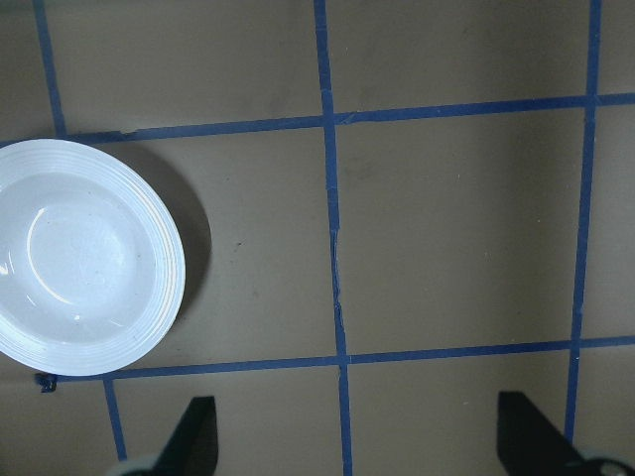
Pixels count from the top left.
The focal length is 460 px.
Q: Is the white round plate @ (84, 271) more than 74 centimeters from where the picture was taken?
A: no
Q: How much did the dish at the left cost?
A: I can't tell its price from the photo.
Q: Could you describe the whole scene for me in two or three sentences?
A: The view looks down on a surface of greyish-brown squares separated by blue lines. A white round plate sits at the left, partly cut off by the edge of the photo. Dark gripper parts show along the bottom edge.
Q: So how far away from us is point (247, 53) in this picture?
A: 40.3 centimeters
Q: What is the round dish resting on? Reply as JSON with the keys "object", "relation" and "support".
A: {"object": "round dish", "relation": "on", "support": "tiled surface"}
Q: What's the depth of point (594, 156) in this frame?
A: 42.3 centimeters
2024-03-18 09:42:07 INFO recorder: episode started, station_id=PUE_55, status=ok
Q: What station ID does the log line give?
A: The station ID is PUE_55.
